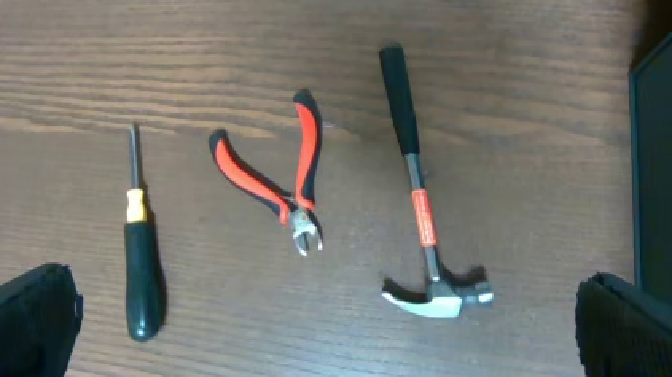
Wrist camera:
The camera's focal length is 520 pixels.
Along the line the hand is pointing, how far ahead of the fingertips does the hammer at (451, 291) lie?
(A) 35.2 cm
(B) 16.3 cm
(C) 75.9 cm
B

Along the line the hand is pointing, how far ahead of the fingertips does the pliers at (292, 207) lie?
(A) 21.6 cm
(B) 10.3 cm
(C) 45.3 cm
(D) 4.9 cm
A

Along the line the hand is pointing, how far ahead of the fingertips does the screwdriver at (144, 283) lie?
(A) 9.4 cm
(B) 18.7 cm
B

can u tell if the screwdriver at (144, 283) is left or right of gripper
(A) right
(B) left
B

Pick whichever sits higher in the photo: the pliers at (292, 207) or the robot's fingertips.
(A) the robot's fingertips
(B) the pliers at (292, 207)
B

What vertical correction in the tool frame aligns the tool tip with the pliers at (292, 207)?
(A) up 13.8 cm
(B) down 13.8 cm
B

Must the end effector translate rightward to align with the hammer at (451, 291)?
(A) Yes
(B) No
A

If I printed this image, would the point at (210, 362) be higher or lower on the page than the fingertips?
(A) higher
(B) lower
B

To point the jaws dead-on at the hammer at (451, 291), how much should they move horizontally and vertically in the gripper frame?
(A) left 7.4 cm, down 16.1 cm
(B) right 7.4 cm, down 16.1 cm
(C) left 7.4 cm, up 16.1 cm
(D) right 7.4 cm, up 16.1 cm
B

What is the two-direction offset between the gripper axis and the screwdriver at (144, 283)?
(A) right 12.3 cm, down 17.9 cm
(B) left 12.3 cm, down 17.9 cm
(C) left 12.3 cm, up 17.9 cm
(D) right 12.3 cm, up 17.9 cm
B

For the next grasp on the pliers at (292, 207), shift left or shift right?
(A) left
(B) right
A

